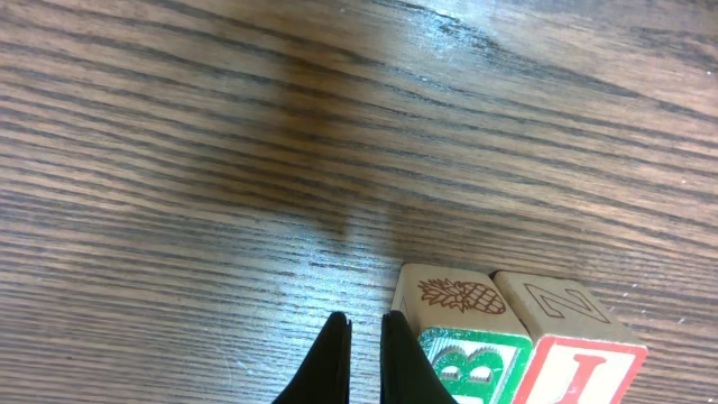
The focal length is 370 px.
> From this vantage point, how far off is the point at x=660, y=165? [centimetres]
10.6 centimetres
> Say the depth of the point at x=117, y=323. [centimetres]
11.9 centimetres
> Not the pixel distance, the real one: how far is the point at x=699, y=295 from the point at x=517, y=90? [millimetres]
99 millimetres
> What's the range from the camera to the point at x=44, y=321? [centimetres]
11.7 centimetres
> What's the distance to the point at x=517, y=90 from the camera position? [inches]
3.8 inches
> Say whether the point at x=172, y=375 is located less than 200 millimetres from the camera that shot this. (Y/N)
Y
